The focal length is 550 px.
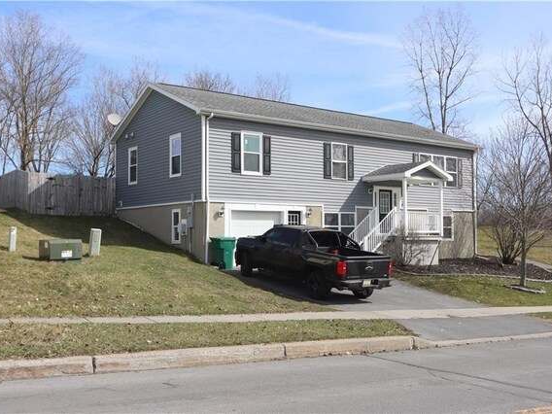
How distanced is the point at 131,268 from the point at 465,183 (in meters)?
19.4

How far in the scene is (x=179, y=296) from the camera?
12734mm

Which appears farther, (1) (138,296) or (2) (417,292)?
(2) (417,292)

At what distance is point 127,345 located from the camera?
811 centimetres

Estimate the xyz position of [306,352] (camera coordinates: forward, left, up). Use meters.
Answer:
(9.09, -0.51, -2.41)

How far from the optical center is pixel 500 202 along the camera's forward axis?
20.7 metres

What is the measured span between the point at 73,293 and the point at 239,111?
11.2 metres

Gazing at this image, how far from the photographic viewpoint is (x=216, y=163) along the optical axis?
20046mm

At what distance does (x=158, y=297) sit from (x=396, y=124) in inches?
795

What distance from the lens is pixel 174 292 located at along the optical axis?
13097mm

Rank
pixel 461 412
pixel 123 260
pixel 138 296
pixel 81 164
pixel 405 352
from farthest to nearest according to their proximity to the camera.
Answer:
1. pixel 81 164
2. pixel 123 260
3. pixel 138 296
4. pixel 405 352
5. pixel 461 412

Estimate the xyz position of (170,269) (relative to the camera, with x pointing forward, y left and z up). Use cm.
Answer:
(1584, 303, -180)

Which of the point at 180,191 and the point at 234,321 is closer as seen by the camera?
the point at 234,321

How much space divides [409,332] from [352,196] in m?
13.0

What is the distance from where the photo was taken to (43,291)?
11.4 m

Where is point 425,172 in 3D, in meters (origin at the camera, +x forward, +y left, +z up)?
(23.58, -6.45, 1.49)

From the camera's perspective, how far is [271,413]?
18.8 ft

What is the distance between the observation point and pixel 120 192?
26291 millimetres

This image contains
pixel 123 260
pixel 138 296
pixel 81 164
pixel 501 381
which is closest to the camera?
pixel 501 381

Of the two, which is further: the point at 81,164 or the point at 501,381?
the point at 81,164

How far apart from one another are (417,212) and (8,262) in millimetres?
16888

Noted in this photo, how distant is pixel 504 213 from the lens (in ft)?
67.2

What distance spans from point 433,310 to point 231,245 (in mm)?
7280
